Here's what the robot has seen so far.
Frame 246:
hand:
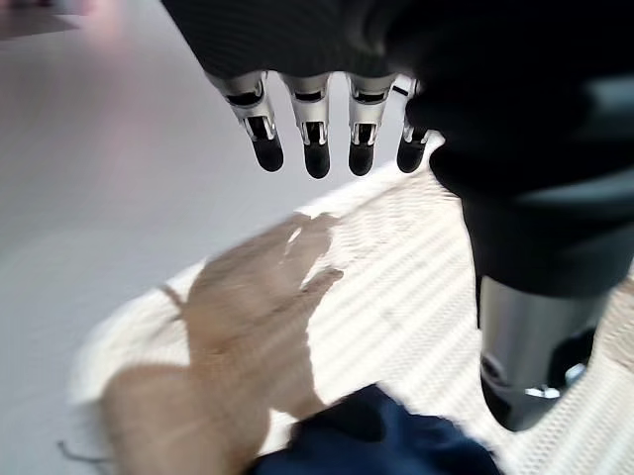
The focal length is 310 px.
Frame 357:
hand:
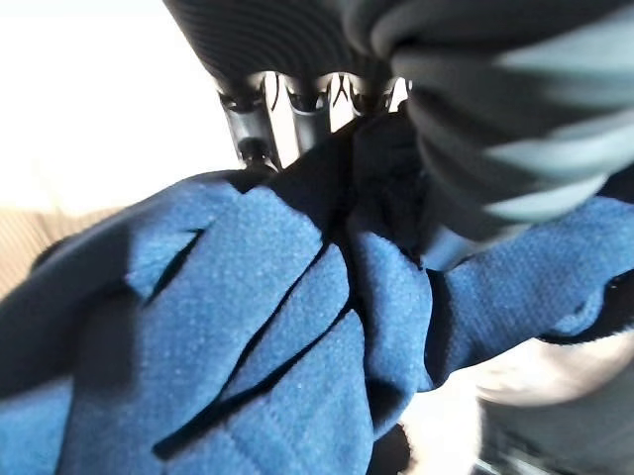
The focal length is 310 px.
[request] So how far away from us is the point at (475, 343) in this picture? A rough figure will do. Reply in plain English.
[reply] Its depth is about 8 centimetres.
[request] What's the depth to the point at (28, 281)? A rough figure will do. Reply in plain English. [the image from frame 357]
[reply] The depth is 6 centimetres.
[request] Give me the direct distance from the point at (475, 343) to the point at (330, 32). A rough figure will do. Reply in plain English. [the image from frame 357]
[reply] approx 8 centimetres
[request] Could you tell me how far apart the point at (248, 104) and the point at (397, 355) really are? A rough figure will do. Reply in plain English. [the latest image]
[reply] 9 centimetres or so.
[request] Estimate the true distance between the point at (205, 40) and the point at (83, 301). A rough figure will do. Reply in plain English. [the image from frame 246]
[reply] Around 25 centimetres.
